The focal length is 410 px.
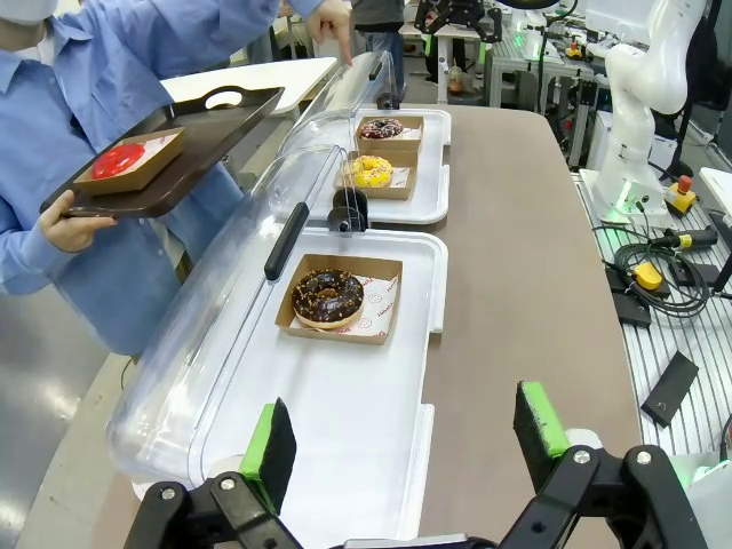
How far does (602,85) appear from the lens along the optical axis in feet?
7.121

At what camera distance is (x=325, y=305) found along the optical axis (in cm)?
53.0

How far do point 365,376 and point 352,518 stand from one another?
0.169 metres

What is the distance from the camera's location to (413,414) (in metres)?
0.438

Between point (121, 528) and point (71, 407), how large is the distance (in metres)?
1.361

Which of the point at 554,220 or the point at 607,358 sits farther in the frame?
the point at 554,220

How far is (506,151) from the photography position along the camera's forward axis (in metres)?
0.906

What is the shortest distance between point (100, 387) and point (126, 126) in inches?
54.14

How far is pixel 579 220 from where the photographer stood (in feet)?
2.360

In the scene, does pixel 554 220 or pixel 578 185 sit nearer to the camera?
pixel 554 220

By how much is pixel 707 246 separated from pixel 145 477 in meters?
1.234

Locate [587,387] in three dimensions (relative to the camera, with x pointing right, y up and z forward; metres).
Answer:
(0.295, -0.133, 0.466)

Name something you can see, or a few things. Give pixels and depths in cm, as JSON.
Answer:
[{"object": "table", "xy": [515, 285], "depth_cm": 61.4}]

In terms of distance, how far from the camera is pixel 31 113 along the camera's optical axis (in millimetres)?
419

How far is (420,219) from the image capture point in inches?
26.51

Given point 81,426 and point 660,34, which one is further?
point 81,426

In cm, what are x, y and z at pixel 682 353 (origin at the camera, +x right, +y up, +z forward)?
(60.2, -13.1, 59.5)

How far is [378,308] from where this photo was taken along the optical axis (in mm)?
547
